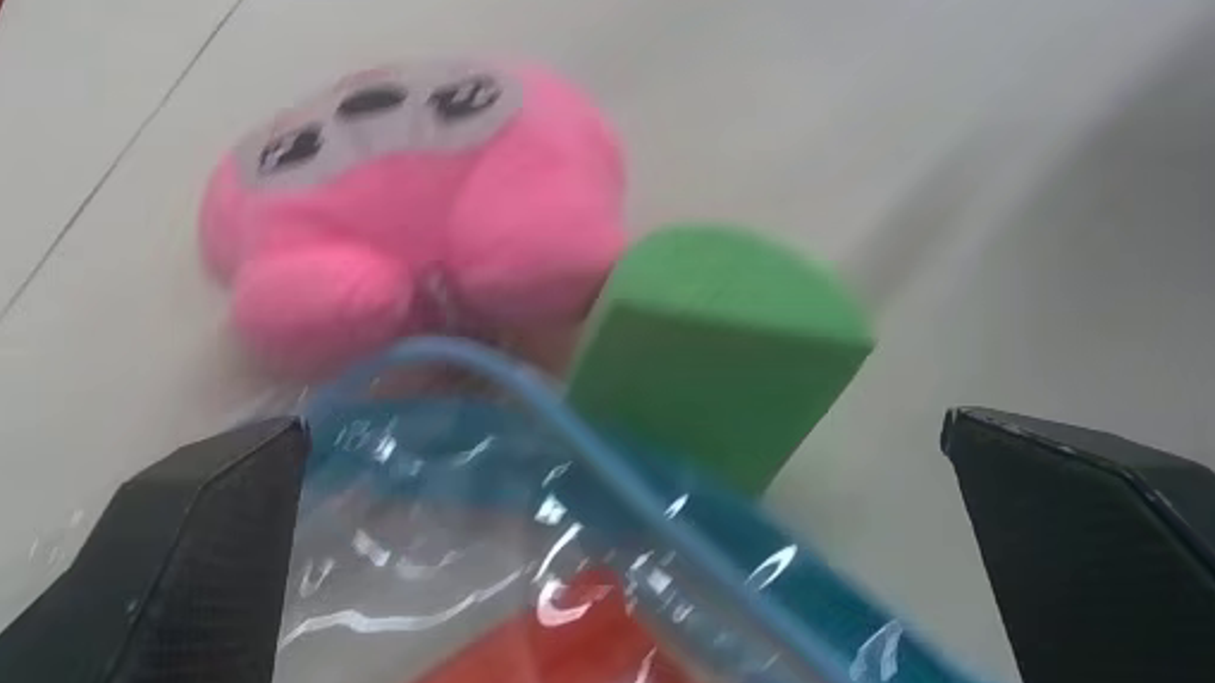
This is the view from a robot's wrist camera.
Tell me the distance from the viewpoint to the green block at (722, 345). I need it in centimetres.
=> Around 16 centimetres.
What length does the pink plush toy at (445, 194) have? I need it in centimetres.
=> Around 9 centimetres.
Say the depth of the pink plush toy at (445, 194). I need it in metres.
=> Around 0.18 metres.
